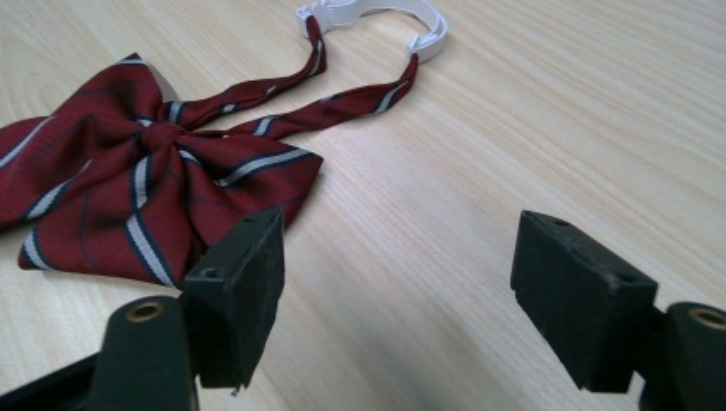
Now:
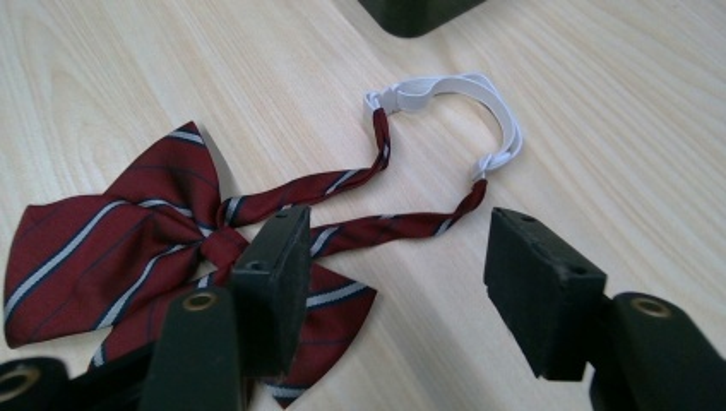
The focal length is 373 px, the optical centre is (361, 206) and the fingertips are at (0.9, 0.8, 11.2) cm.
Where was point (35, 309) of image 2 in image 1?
out of view
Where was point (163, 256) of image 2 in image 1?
[103, 153]
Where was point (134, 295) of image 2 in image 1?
[69, 185]
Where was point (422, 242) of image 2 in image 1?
[365, 121]
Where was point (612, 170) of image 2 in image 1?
[539, 48]
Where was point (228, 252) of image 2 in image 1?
[168, 137]
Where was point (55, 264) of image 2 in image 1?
out of view
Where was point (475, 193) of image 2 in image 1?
[410, 65]
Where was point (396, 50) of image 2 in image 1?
out of view
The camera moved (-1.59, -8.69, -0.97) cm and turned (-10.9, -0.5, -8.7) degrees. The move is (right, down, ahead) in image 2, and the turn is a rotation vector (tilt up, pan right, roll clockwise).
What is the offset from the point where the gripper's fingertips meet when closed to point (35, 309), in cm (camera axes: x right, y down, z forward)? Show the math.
Match in image 1: out of view, so can't triangulate
Estimated depth ≈ 14.5 cm
Right of the camera = (x - centre x) × depth / focal length = (35 - 361) × 14.5 / 373 = -12.7 cm
Down from the camera = (y - centre y) × depth / focal length = (309 - 206) × 14.5 / 373 = 4.0 cm
From the fingertips = (right, down, depth) - fingertips = (-12.7, 4.0, 14.5) - (0.9, 0.8, 11.2) = (-13.6, 3.2, 3.3) cm
Between the fingers? no
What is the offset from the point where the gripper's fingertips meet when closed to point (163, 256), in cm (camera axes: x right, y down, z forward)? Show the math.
Match in image 1: (103, 153)
Lens distortion: small
Without the rotation = (103, 153) rotated by (10.9, 0.5, 8.7) degrees = (110, 37)
Shift in y = 37 - 256 = -219 px
Pixels from centre = 37 - 206 = -169 px
Depth = (focal length × move down - pixels from centre × move ahead) / shift = (373 × (-8.69) - (-169) × (-0.97)) / (-219) = (-3241.37 - 163.93) / (-219) = -3405.3 / (-219) = 15.5 cm
Right of the camera = (x - centre x) × depth / focal length = (163 - 361) × 15.5 / 373 = -8.2 cm
Down from the camera = (y - centre y) × depth / focal length = (256 - 206) × 15.5 / 373 = 2.1 cm
From the fingertips = (right, down, depth) - fingertips = (-8.2, 2.1, 15.5) - (0.9, 0.8, 11.2) = (-9.1, 1.3, 4.3) cm
Between the fingers? no
